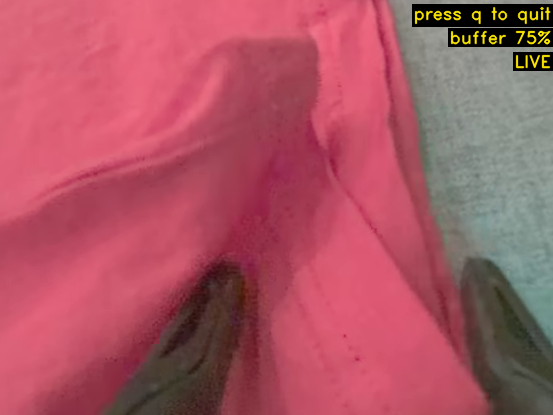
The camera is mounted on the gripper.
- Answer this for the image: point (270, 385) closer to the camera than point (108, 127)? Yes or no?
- Yes.
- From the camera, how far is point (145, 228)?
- Roughly 9.7 centimeters.
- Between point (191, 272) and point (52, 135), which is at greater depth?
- Point (52, 135).
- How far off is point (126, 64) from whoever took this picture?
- Roughly 14.8 centimeters.
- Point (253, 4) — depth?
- Roughly 14.4 centimeters.
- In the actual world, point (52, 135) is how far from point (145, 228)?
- Roughly 5.9 centimeters.
